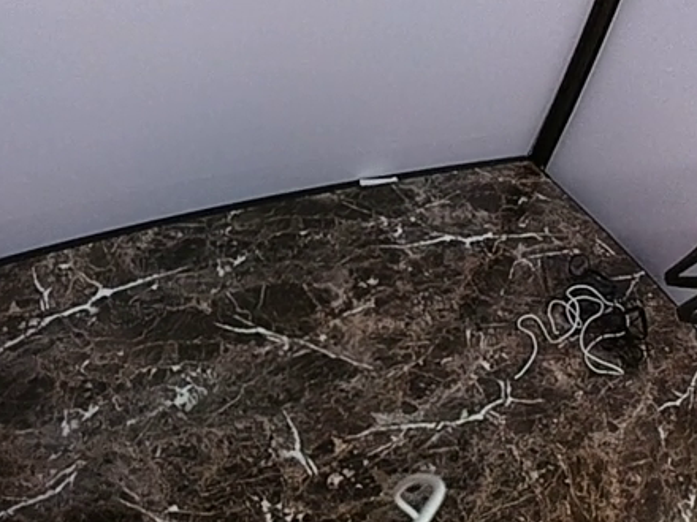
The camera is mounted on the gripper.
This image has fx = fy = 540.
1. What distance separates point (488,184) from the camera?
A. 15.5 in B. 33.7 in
B. 33.7 in
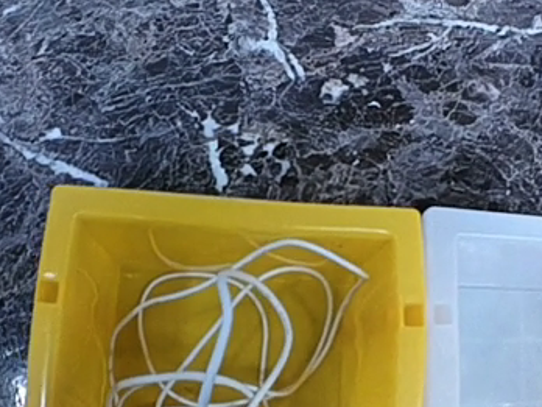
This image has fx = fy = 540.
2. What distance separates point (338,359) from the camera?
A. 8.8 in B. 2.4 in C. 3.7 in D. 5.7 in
A. 8.8 in
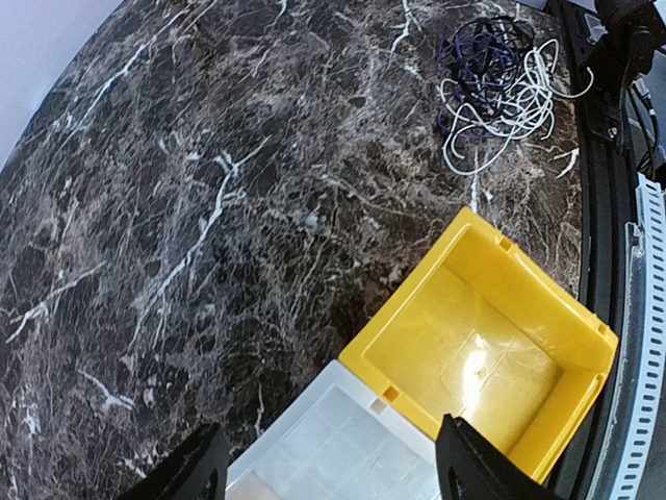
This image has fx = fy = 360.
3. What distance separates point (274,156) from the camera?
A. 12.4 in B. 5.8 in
A. 12.4 in
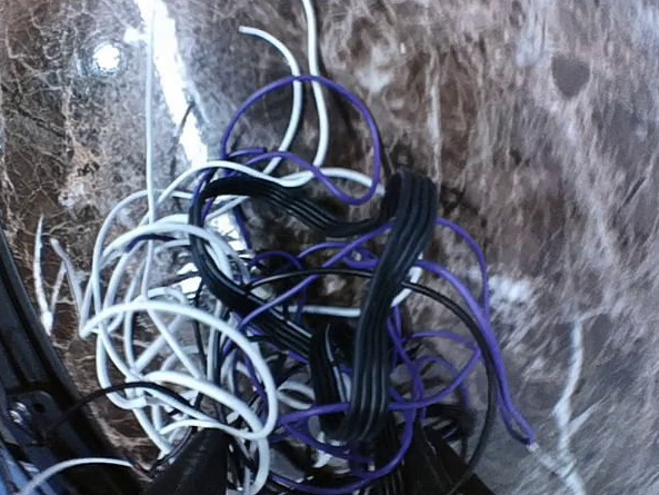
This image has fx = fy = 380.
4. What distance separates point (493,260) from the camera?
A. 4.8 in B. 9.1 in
A. 4.8 in
